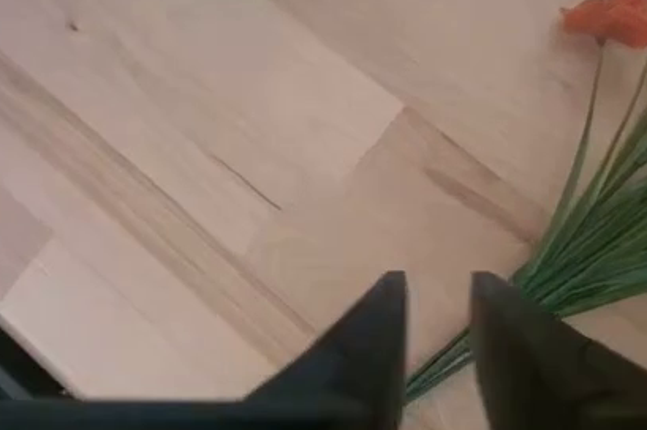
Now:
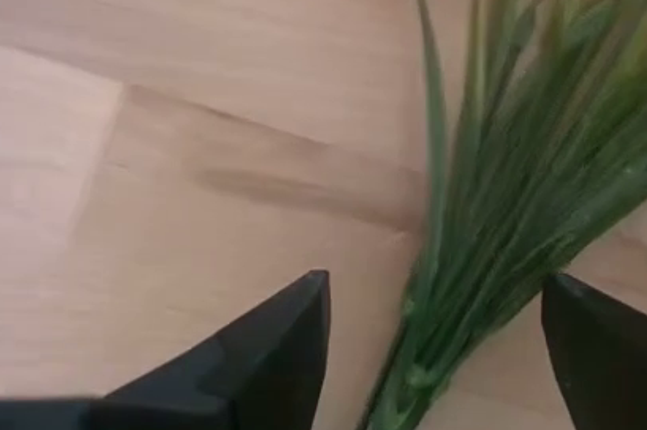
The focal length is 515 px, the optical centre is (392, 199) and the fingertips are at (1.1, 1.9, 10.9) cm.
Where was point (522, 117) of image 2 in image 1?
[621, 208]
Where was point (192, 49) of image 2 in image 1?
[447, 98]
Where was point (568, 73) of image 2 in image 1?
out of view
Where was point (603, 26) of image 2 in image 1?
out of view
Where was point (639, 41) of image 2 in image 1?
out of view
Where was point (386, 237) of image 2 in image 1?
[513, 243]
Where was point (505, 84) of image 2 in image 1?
[622, 183]
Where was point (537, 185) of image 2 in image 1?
[611, 249]
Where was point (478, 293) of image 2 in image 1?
[549, 295]
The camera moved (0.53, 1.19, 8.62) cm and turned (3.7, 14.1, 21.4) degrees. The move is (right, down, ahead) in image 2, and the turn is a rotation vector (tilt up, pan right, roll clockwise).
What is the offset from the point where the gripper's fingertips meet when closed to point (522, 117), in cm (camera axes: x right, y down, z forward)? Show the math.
Match in image 1: (621, 208)
Lens distortion: small
With the camera's turn undone = (621, 208) rotated by (-3.7, -14.1, -21.4) degrees = (479, 183)
Disparity in y = 183 - 117 = 66 px
Pixels from centre = 183 - 199 = -16 px
Depth = (focal length * move down - pixels from centre * move ahead) / disparity = (515 * 1.19 - (-16) * 8.62) / 66 = (612.85 - (-137.92)) / 66 = 750.77 / 66 = 11.4 cm
Right of the camera = (x - centre x) * depth / focal length = (522 - 392) * 11.4 / 515 = 2.9 cm
Down from the camera = (y - centre y) * depth / focal length = (117 - 199) * 11.4 / 515 = -1.8 cm
Offset = (right, down, depth) - fingertips = (2.9, -1.8, 11.4) - (1.1, 1.9, 10.9) = (1.8, -3.7, 0.5) cm
Between the fingers? no
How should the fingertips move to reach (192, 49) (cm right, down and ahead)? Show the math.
Match in image 1: (447, 98)
Lens distortion: small
With the camera's turn undone = (447, 98) rotated by (-3.7, -14.1, -21.4) degrees = (288, 141)
Disparity in x = 288 - 192 = 96 px
Pixels from centre = 288 - 392 = -104 px
Depth = (focal length * move right - pixels from centre * move ahead) / disparity = (515 * 0.53 - (-104) * 8.62) / 96 = (272.95 - (-896.48)) / 96 = 1169.43 / 96 = 12.2 cm
Right of the camera = (x - centre x) * depth / focal length = (192 - 392) * 12.2 / 515 = -4.7 cm
Down from the camera = (y - centre y) * depth / focal length = (49 - 199) * 12.2 / 515 = -3.6 cm
Offset = (right, down, depth) - fingertips = (-4.7, -3.6, 12.2) - (1.1, 1.9, 10.9) = (-5.8, -5.5, 1.3) cm
Between the fingers? no
